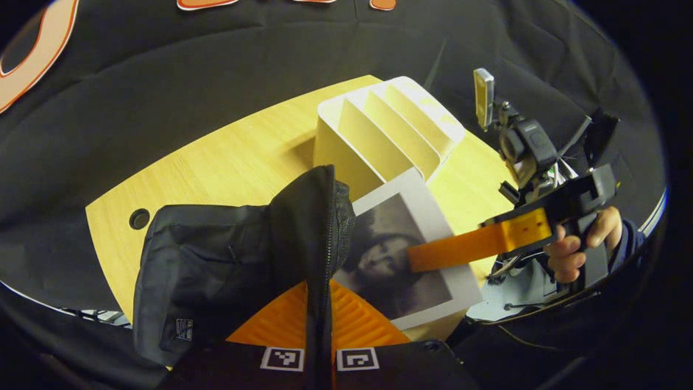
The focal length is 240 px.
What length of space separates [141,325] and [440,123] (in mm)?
774

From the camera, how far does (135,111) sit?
0.304 metres

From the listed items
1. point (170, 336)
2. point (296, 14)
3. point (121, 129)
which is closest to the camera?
point (170, 336)

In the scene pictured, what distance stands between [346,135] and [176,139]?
16.84 inches

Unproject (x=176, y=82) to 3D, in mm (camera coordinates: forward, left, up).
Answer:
(337, 339, 267)

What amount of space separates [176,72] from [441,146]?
654 mm

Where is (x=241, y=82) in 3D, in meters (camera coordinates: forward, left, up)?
(0.486, 0.253, 0.324)

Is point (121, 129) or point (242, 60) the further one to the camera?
point (242, 60)

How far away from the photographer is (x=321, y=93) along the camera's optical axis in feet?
2.517

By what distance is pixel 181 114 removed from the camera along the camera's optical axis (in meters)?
0.418

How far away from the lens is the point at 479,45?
33.51 inches

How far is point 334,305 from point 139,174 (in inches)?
24.28

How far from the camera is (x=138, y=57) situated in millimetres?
214

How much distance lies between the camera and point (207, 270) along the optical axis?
305mm

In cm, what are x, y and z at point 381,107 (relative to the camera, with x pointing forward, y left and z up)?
(51.3, -8.7, 22.9)

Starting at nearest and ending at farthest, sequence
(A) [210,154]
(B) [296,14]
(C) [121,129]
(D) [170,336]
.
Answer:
(D) [170,336] → (C) [121,129] → (B) [296,14] → (A) [210,154]

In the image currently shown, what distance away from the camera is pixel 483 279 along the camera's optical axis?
504 mm

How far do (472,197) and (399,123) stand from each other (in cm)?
35.7

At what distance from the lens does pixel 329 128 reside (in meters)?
0.419

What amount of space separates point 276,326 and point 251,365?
3.0 cm

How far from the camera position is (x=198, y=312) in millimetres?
256

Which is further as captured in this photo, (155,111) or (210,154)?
(210,154)
